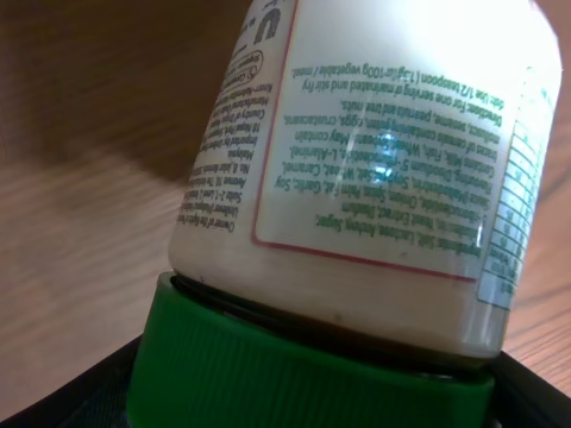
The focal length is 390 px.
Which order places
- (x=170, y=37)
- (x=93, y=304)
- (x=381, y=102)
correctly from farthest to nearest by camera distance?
1. (x=93, y=304)
2. (x=170, y=37)
3. (x=381, y=102)

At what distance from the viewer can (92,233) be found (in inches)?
5.93

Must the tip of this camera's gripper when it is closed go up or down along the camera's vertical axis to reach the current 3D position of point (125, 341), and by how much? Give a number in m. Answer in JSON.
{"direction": "down", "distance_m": 0.021}

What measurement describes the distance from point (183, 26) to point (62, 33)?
0.039 m

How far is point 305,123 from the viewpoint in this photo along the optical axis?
0.061 m

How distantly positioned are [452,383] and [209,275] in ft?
0.138

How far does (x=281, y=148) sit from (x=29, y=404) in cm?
17.6

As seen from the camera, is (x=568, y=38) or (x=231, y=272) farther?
(x=568, y=38)

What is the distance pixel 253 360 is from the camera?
0.185 ft

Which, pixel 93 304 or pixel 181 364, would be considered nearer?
pixel 181 364

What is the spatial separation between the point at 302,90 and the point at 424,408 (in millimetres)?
52

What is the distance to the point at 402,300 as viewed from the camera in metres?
0.056

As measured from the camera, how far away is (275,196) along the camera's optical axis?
61mm

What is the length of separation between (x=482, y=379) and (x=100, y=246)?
139 mm

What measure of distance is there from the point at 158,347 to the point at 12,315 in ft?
0.401

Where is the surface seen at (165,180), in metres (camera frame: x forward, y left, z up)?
(0.150, 0.046, 0.013)

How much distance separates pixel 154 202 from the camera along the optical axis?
5.98 inches

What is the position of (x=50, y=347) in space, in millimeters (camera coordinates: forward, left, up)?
(161, 96, -55)

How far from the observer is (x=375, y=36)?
2.35 inches

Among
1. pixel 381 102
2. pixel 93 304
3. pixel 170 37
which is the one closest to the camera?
pixel 381 102

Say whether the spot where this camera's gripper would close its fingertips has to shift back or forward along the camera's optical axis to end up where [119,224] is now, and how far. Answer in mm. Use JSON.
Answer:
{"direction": "forward", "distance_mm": 56}

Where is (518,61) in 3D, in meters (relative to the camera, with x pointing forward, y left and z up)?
(0.063, -0.039, 0.026)

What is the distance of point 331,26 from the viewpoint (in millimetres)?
62

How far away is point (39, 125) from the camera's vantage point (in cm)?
13.6

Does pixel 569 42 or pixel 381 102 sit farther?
pixel 569 42

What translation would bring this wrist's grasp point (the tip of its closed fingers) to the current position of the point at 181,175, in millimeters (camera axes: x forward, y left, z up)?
(55, 43, 49)

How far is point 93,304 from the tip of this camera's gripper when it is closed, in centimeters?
10.3
